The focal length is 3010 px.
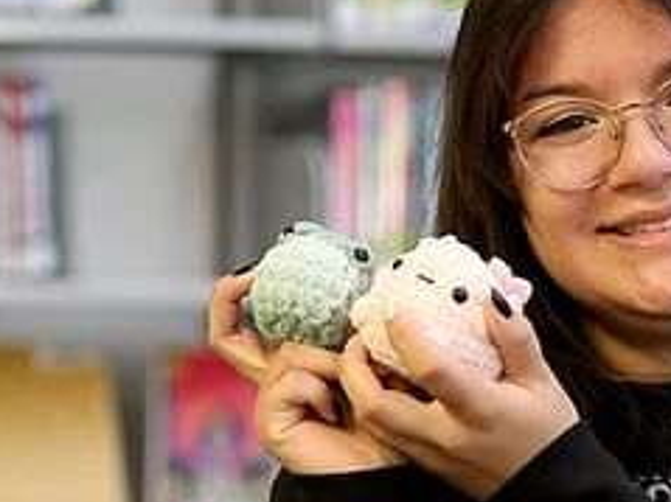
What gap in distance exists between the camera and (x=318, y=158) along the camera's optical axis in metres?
3.61

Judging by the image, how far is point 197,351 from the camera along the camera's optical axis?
3.79m

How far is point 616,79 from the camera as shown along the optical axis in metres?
1.25

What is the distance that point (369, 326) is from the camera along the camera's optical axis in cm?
117

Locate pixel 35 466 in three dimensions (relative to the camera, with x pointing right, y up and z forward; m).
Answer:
(-0.37, -0.26, 3.72)

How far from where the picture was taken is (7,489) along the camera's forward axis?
3703 millimetres

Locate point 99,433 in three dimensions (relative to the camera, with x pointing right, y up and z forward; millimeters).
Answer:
(-289, -225, 3740)

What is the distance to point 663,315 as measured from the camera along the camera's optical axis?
125 cm

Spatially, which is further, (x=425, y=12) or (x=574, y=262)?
(x=425, y=12)

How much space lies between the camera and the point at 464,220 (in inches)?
51.5

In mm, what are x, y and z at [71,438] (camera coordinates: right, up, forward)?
(-323, -231, 3737)

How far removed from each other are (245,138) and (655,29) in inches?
102

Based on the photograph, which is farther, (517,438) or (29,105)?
(29,105)

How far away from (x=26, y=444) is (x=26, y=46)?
489 millimetres

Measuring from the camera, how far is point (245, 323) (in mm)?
1328

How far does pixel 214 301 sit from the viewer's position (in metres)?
1.27

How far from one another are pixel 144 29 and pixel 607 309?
238 cm

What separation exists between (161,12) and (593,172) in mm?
2714

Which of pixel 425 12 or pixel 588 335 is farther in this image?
pixel 425 12

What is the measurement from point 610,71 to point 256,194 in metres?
2.56

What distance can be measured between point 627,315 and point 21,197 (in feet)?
7.86
